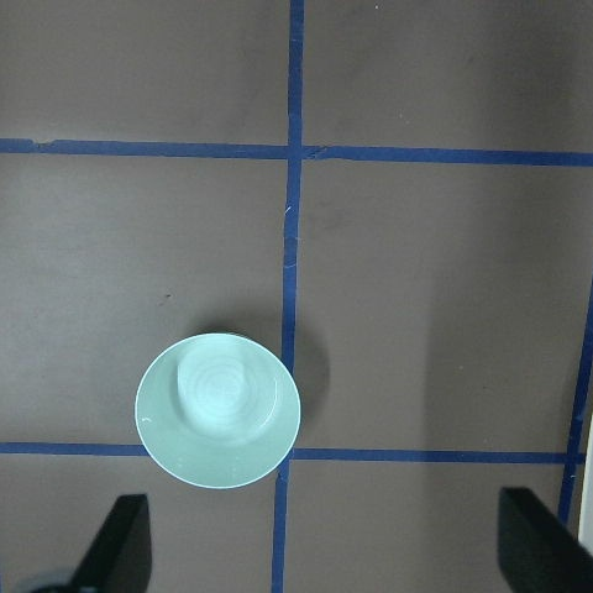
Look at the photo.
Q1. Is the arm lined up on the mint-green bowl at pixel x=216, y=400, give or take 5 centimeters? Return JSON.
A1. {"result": false}

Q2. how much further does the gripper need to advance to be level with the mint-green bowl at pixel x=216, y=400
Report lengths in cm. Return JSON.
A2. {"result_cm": 29}

